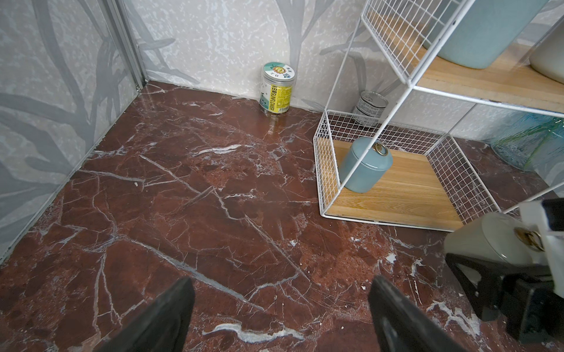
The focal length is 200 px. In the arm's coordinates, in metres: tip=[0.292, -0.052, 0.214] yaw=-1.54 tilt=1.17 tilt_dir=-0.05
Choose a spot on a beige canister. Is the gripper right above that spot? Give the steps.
Beige canister: pixel (479, 240)
Spot straight below the gripper: (250, 325)
Error right in the picture ≈ 0.278 m
Error up in the picture ≈ 0.078 m
Picture right, in the arm's axes = (cos(yaw), sin(yaw)) = (cos(-1.54), sin(-1.54)) = (0.031, -1.000)
Picture up, in the arm's axes = (-sin(yaw), cos(yaw)) = (1.000, 0.031)
Move = error right * picture right + error up * picture up = 0.278 * (0.031, -1.000) + 0.078 * (1.000, 0.031) = (0.087, -0.276) m
New position = tip + move = (0.292, -0.052) + (0.087, -0.276) = (0.379, -0.328) m
Length of the move = sqrt(0.087^2 + (-0.276)^2) = 0.289 m
Lined up (within 0.02 m)? 0.289 >= 0.02, so no
